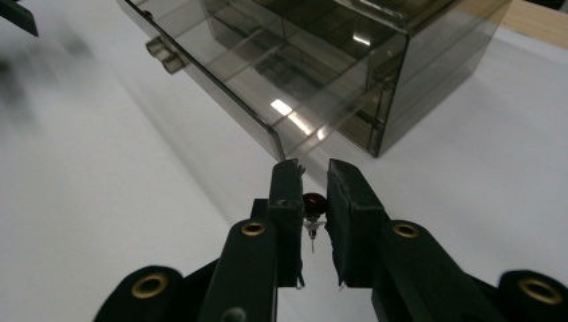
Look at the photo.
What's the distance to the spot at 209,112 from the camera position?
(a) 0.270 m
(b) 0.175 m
(a) 0.270 m
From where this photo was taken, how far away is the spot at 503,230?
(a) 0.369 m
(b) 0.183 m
(b) 0.183 m
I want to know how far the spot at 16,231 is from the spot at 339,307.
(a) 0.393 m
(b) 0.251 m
(b) 0.251 m
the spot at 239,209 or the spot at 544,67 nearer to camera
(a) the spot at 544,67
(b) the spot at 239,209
(b) the spot at 239,209
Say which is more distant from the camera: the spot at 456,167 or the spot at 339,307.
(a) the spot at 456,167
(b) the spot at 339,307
(a) the spot at 456,167
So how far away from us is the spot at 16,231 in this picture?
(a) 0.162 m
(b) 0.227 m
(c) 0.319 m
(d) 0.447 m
(b) 0.227 m
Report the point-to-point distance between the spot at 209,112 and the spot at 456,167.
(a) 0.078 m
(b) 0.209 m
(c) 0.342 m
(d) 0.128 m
(b) 0.209 m
